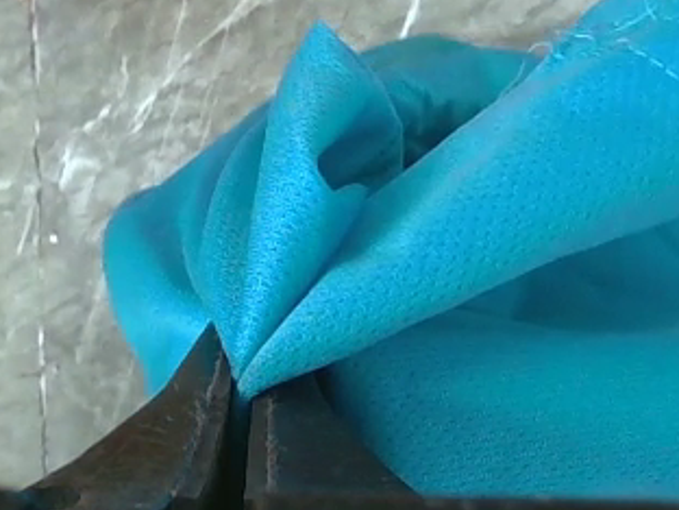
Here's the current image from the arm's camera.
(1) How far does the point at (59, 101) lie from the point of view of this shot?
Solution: approximately 40.3 cm
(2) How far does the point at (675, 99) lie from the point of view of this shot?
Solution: approximately 12.2 cm
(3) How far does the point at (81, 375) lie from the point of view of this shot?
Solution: approximately 39.4 cm
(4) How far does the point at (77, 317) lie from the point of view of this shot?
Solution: approximately 39.6 cm
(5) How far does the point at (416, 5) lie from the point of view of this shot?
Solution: approximately 33.5 cm
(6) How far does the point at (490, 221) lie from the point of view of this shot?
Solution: approximately 11.6 cm
